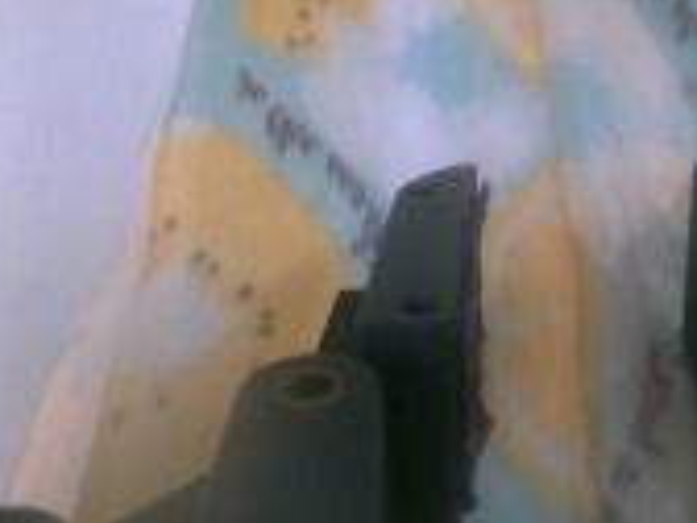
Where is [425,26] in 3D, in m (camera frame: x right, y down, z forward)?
(0.010, -0.029, 0.110)

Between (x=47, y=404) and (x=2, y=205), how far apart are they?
0.023 metres

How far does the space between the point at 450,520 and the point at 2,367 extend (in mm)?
49

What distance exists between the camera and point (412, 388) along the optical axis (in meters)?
0.075

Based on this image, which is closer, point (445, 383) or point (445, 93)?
point (445, 383)

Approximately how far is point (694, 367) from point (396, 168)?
39 millimetres

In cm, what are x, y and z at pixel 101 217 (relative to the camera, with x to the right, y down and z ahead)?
(-2.6, -0.5, 10.3)

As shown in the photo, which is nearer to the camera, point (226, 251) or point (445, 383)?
point (445, 383)

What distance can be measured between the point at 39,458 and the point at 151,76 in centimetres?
4.5

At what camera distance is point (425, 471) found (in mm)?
76

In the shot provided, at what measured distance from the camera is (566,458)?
8.9 centimetres

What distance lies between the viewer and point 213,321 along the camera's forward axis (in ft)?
0.309

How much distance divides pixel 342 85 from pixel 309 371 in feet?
0.140

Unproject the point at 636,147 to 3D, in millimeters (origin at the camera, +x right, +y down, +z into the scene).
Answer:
(34, -13, 100)

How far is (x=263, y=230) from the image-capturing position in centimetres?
9.7

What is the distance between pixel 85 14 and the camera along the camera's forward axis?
0.383ft

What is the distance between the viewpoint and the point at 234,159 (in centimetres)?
10.0

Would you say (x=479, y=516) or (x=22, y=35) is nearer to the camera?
(x=479, y=516)

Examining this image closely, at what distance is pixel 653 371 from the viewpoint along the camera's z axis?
0.297 feet

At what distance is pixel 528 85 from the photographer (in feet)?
0.349
